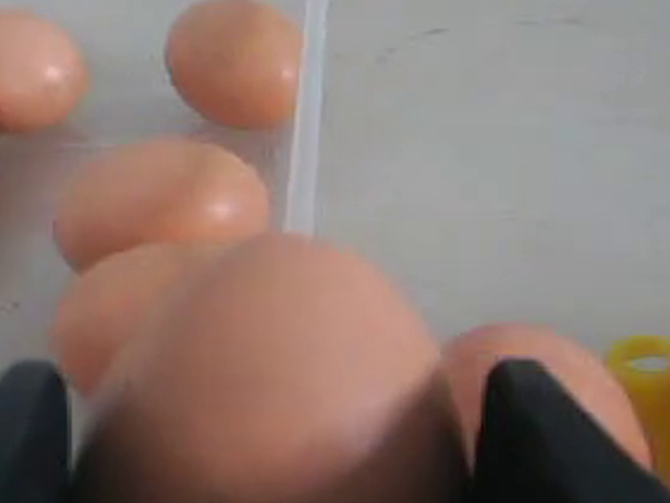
The spot at <247, 89> sits 14.1 inches from the camera.
Measured from the camera, the spot at <357, 233> is 13.9 inches away.
The depth of the spot at <575, 314> is 12.6 inches.
The distance between the lens and the spot at <53, 58> is 14.7 inches.
The spot at <8, 61> and the spot at <333, 123> sit about 4.3 inches from each other.
A string stretched from the spot at <357, 233> to the spot at <247, 89> would measure 2.2 inches.
From the viewpoint of this photo, the spot at <8, 61> is 14.4 inches away.
The spot at <333, 123> sits 15.8 inches from the camera.
